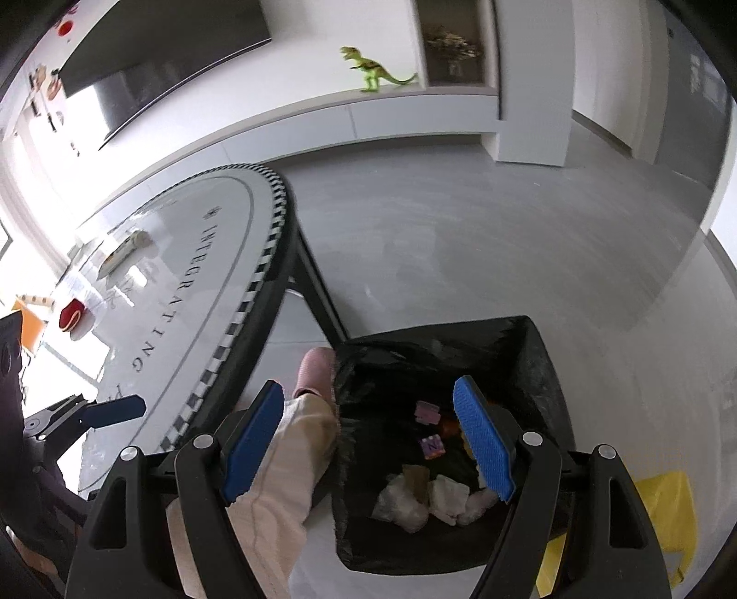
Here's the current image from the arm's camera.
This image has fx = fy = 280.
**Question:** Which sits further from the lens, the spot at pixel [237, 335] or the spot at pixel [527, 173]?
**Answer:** the spot at pixel [527, 173]

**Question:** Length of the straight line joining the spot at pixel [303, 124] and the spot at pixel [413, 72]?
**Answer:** 61.6 centimetres

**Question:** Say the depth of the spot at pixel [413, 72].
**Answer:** 100.9 centimetres

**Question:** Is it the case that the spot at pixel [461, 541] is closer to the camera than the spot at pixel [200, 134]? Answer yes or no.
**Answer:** yes

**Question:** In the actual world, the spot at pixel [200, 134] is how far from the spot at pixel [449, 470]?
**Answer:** 198.4 centimetres

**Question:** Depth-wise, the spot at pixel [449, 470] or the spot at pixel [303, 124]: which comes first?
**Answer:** the spot at pixel [449, 470]

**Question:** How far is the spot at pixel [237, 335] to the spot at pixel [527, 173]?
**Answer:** 134.8 centimetres

